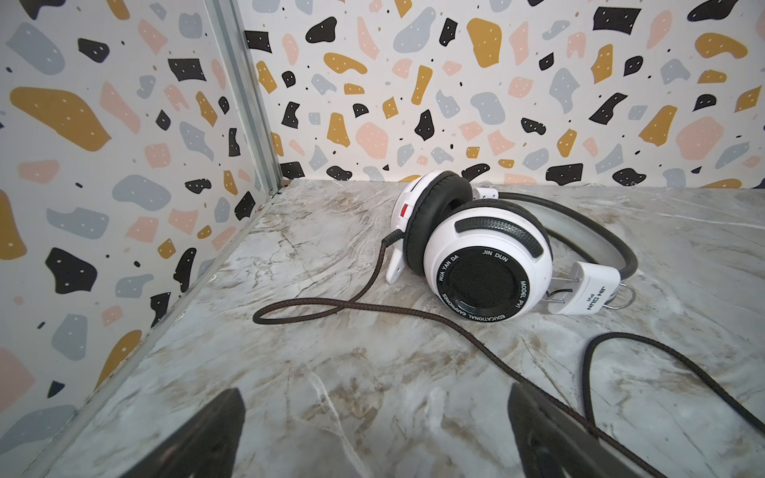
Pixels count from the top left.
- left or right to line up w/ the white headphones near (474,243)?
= right
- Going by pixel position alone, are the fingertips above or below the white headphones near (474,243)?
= below
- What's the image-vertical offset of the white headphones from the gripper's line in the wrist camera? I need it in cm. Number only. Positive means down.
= -0.5
